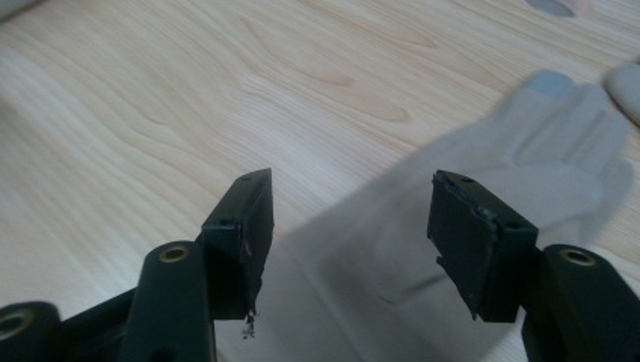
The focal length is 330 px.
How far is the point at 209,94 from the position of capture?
0.657 ft

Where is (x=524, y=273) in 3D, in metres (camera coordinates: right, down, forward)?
(0.046, 0.021, 0.073)

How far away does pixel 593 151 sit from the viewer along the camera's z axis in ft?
0.58

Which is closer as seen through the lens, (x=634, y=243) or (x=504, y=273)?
(x=504, y=273)

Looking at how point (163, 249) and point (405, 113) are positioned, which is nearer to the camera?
point (163, 249)

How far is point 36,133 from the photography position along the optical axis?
0.19 meters

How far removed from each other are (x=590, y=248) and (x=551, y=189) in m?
0.03

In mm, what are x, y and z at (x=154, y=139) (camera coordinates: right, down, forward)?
(-93, -24, 186)

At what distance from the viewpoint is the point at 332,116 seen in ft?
0.63

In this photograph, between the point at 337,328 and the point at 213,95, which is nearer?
the point at 337,328

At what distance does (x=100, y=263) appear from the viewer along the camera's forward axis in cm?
15.4

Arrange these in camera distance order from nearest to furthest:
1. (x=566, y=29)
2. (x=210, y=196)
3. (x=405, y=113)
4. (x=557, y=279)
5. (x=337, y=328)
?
1. (x=557, y=279)
2. (x=337, y=328)
3. (x=210, y=196)
4. (x=405, y=113)
5. (x=566, y=29)

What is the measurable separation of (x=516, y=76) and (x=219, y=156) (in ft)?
0.61

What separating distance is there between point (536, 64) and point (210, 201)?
0.710 ft

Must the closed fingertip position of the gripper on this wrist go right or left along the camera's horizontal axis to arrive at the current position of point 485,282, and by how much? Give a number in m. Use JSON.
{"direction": "right", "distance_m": 0.030}

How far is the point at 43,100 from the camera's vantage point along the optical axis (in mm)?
201

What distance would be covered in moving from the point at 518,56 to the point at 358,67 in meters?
0.10

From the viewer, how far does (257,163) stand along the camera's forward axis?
0.581ft

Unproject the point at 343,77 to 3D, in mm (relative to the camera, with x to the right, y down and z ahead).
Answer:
(15, -65, 205)

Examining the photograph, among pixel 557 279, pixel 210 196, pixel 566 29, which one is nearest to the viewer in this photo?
pixel 557 279

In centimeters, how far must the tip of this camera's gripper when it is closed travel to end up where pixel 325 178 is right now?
6.1

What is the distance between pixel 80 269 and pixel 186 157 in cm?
7.2

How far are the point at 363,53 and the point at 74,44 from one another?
19.7cm

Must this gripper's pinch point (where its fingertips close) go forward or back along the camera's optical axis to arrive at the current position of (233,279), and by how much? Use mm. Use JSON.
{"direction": "back", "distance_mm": 38}

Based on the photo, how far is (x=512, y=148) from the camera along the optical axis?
0.18m

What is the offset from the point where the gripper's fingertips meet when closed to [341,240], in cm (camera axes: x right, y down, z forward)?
(0.2, 2.0, 4.4)

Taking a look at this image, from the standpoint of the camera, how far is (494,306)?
0.08 m
